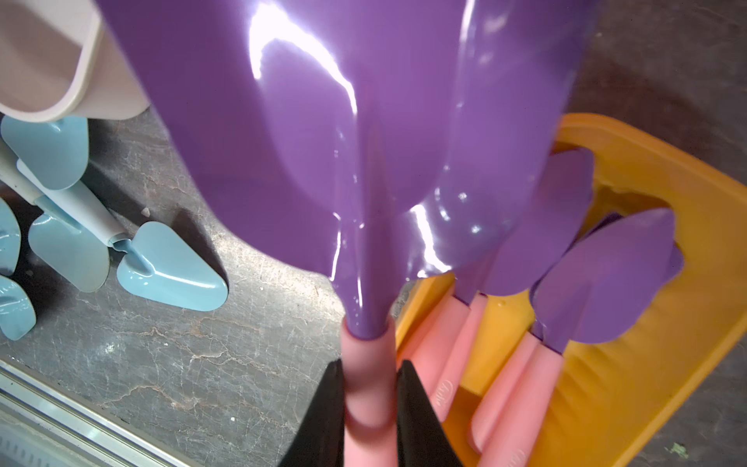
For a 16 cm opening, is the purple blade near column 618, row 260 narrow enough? yes
